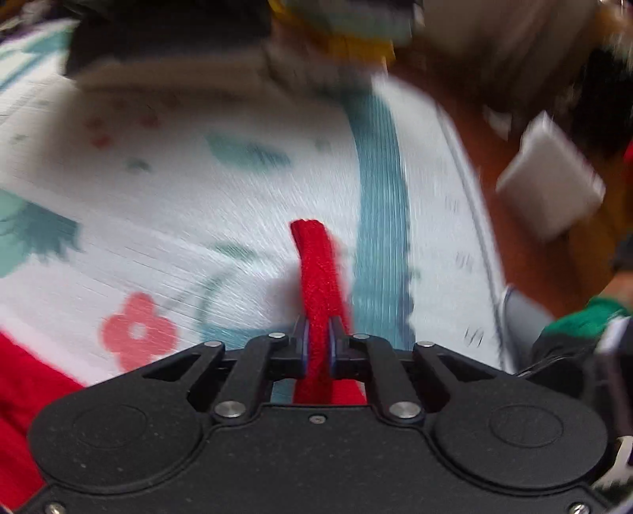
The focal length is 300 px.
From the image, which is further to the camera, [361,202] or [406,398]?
[361,202]

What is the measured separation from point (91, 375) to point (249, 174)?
179mm

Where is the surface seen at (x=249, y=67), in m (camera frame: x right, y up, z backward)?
(-0.087, 0.236, -0.309)

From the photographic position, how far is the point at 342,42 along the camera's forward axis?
350 mm

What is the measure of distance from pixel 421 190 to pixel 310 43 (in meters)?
0.27

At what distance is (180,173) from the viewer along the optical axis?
19.6 cm

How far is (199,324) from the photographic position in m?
0.15

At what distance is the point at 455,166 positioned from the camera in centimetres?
35.1

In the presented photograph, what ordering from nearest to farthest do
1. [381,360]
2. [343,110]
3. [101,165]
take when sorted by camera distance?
1. [381,360]
2. [101,165]
3. [343,110]

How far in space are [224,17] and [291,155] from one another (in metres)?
0.20

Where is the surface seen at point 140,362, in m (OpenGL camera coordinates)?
(-0.092, -0.056, -0.125)

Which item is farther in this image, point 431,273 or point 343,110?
point 343,110

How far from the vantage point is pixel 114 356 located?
0.395 ft

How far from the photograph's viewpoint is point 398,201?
261 mm

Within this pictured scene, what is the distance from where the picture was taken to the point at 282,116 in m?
0.28

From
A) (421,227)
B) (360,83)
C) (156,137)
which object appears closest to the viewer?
(156,137)

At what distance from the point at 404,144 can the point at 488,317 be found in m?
0.22

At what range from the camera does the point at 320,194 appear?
23.1 cm

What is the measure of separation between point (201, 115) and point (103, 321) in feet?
0.67

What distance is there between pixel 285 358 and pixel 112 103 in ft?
0.98

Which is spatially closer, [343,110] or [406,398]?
[406,398]

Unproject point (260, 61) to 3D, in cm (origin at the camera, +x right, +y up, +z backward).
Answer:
(-7.4, 24.8, -31.4)

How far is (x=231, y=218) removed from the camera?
191mm
